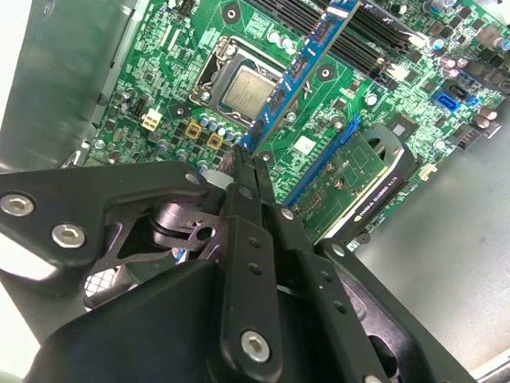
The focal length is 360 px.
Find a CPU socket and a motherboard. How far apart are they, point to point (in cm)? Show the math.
CPU socket: at (239, 75), depth: about 24.7 cm
Motherboard: at (412, 77), depth: about 24.5 cm
Gap across the image: about 11.8 cm
Depth gap = 24.7 - 24.5 = 0.2 cm
Total distance = sqrt(gap across the image^2 + depth gap^2) = sqrt(11.8^2 + 0.2^2) = 11.8 cm
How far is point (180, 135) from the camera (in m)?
0.278
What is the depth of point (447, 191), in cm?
26.4
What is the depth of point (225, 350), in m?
0.062
